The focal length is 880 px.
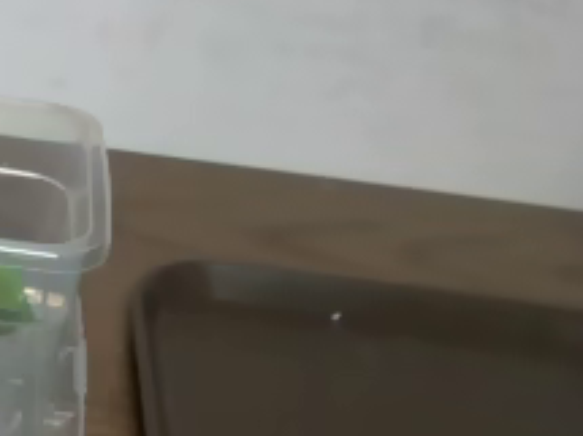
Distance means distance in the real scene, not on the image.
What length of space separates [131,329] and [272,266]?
3.94 inches

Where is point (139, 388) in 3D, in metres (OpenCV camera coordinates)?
(-0.067, 0.075, 0.382)

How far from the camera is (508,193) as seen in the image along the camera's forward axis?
0.722 m

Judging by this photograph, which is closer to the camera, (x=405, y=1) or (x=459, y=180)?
(x=405, y=1)

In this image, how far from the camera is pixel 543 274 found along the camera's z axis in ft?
1.972

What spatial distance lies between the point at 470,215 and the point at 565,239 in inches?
2.50

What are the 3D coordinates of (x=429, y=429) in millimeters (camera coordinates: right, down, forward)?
(59, 95, 412)

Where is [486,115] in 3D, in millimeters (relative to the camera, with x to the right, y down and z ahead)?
(132, -72, 686)

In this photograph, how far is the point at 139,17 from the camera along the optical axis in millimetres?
573

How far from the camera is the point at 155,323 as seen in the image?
428mm

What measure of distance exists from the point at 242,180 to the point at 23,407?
33.4 centimetres

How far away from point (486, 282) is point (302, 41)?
197mm

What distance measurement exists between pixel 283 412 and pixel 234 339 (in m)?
0.054

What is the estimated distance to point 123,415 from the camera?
0.364 metres

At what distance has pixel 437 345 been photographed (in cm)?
48.2

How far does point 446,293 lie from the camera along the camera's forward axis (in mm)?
516

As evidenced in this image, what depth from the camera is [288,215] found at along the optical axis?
0.581m

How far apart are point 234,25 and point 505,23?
0.187 metres

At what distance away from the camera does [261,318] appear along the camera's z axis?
0.459 m
